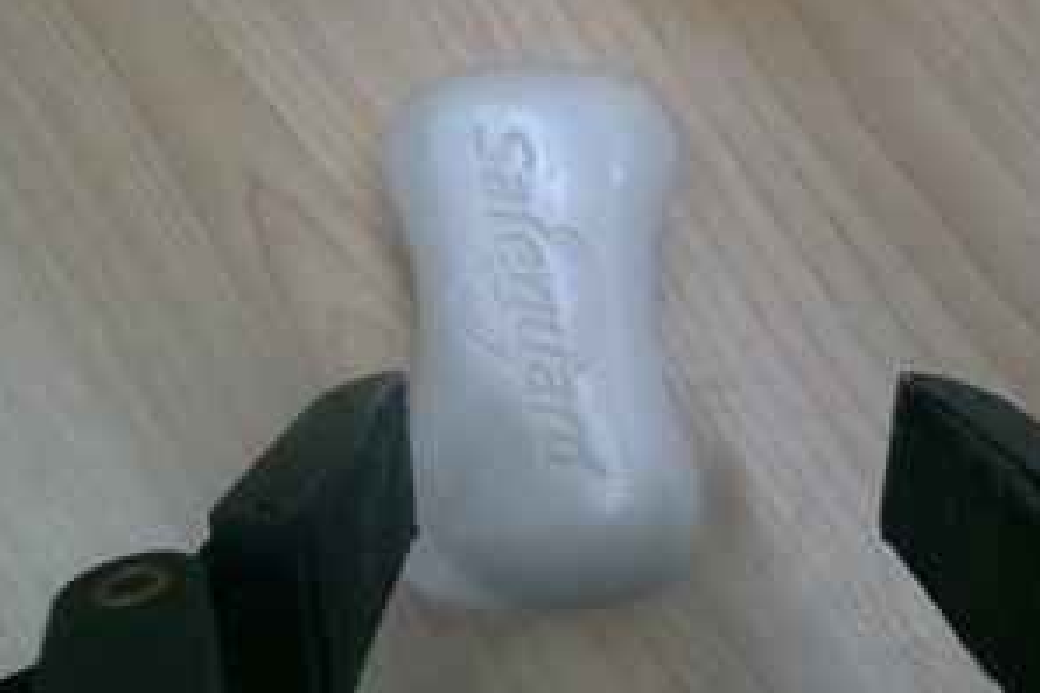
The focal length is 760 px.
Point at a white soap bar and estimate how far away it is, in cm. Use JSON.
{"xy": [534, 148], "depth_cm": 12.1}
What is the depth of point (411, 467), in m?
0.12
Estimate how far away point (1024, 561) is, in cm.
7.5
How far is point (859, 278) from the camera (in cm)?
15.2
